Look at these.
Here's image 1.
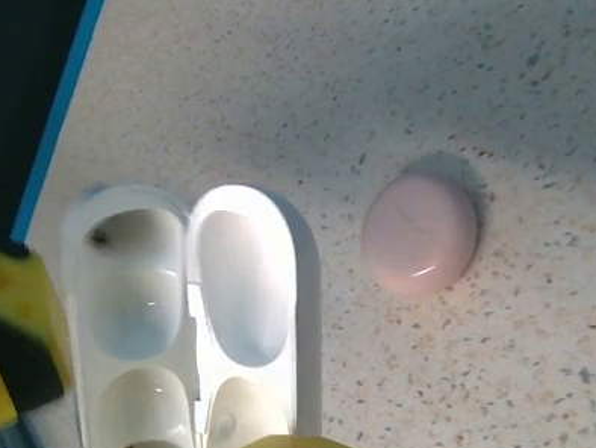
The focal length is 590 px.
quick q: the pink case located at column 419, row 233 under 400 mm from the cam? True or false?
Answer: true
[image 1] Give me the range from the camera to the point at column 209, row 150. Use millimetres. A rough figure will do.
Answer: around 378 mm
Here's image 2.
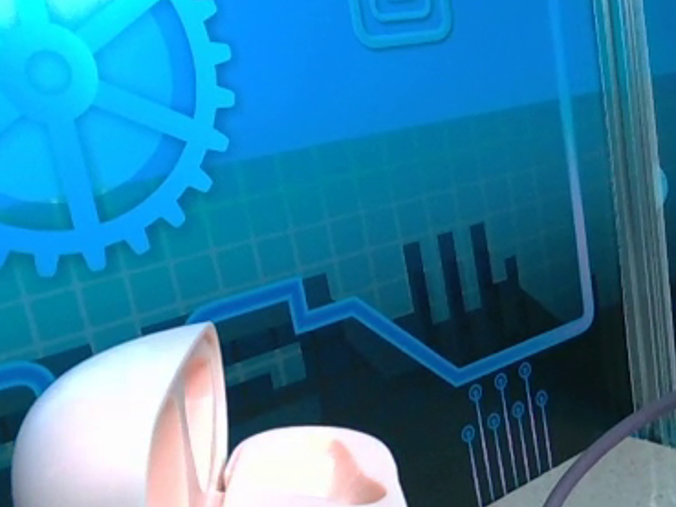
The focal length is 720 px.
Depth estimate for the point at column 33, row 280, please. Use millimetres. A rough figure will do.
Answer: around 508 mm
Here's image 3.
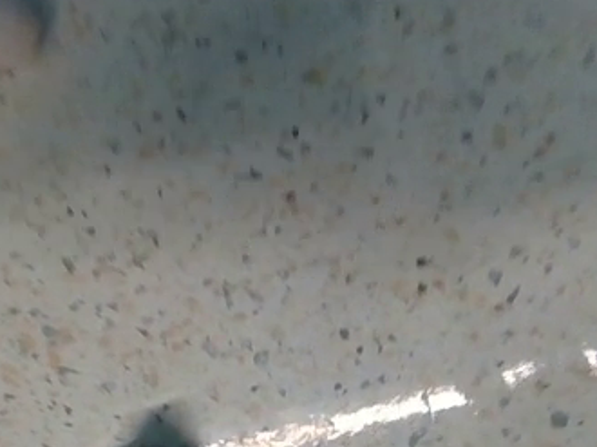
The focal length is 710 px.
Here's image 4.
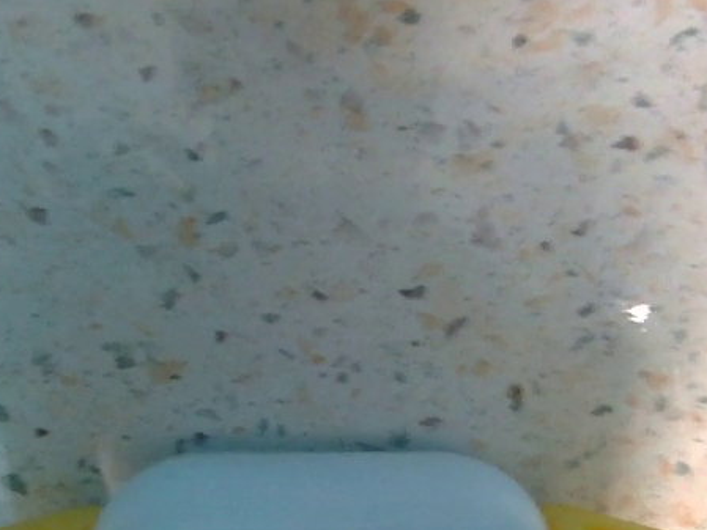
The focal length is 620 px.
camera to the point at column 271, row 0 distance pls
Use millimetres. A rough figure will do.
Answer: around 69 mm
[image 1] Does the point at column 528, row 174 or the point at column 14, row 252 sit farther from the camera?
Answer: the point at column 528, row 174
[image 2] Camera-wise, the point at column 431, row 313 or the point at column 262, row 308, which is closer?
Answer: the point at column 262, row 308
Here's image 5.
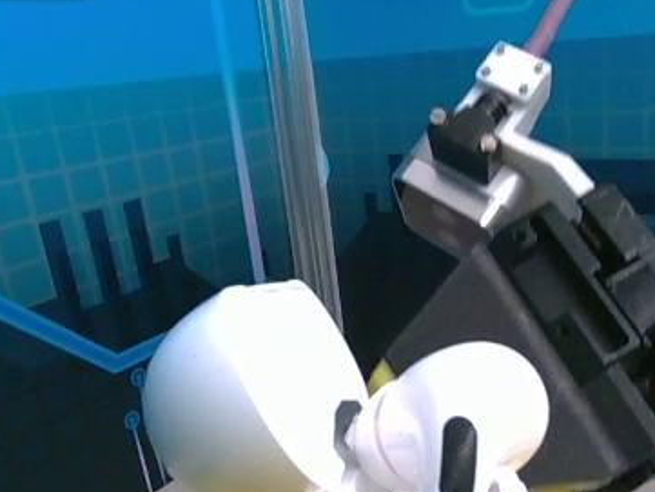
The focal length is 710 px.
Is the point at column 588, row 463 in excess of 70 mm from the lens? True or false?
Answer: true
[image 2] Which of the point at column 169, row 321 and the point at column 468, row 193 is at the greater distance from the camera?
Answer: the point at column 468, row 193
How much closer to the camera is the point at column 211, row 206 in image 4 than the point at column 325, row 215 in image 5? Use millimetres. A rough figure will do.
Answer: 797 mm
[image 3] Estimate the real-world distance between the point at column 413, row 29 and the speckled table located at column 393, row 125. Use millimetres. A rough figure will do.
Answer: around 18 mm
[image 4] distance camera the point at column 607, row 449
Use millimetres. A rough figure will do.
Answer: around 90 mm
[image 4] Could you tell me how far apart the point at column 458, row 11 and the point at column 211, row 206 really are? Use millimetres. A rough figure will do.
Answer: around 36 mm
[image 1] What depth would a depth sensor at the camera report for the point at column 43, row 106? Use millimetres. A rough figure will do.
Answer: around 636 mm
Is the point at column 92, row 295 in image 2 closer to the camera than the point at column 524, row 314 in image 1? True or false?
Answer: false
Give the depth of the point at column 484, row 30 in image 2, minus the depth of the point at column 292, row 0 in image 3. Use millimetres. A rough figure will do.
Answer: 602 mm
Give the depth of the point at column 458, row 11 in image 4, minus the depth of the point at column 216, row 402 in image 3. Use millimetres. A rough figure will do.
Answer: -78 mm
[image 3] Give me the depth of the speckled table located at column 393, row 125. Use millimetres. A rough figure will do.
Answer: around 137 mm
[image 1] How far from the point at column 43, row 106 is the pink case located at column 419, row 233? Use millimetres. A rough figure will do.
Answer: around 538 mm
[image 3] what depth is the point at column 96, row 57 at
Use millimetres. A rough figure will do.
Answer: around 134 mm
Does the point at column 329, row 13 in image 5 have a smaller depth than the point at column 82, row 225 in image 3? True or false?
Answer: false
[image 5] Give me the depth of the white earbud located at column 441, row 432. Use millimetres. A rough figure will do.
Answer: around 66 mm
